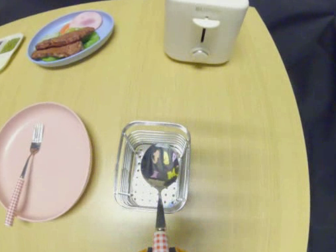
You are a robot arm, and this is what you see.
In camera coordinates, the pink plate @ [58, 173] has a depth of 297 mm.
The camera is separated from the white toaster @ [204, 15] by 268 mm.
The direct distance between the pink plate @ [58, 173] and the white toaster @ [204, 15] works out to 351 mm.
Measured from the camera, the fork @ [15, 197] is 249 mm away.
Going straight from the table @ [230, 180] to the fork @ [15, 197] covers 341 mm.
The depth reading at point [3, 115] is 345 mm.
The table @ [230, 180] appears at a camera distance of 308 mm.
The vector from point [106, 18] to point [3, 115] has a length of 335 mm.
